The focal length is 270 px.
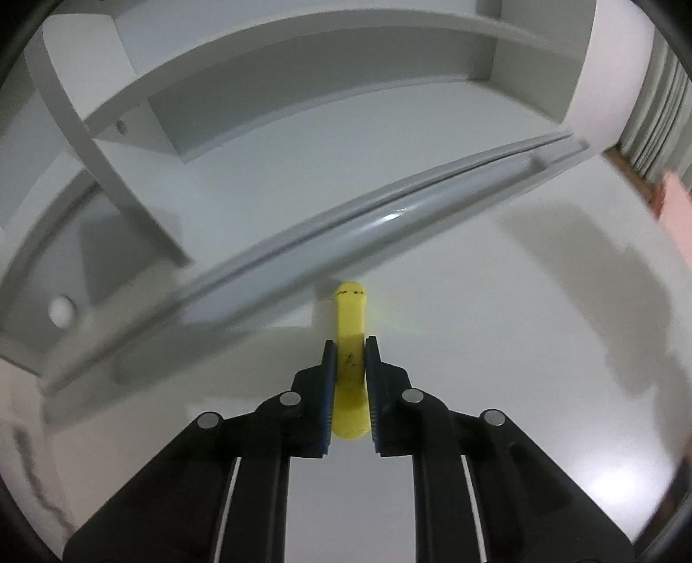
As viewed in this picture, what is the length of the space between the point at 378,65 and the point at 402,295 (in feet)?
0.91

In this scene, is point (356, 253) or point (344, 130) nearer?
point (356, 253)

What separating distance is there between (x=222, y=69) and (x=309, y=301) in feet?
0.75

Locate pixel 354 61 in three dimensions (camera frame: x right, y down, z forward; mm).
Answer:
(7, -243, 221)

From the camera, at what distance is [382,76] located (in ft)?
0.82

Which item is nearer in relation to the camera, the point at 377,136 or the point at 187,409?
the point at 187,409

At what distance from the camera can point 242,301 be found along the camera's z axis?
14.7cm

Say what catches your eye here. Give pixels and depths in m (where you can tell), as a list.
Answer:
- grey pen-tray rail (389, 216): 0.168 m
- white knob (60, 310)

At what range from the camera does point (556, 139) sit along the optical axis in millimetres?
220

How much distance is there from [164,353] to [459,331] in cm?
17.5

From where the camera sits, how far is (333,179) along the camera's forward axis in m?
0.19

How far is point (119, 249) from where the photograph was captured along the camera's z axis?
13.4 cm

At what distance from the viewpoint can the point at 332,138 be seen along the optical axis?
8.41 inches

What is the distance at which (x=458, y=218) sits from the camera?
0.541 feet

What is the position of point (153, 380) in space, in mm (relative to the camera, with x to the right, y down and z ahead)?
(-121, 62, 126)

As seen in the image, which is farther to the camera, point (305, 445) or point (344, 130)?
point (344, 130)

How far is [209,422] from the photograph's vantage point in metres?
0.06

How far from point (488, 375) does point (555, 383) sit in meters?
0.05
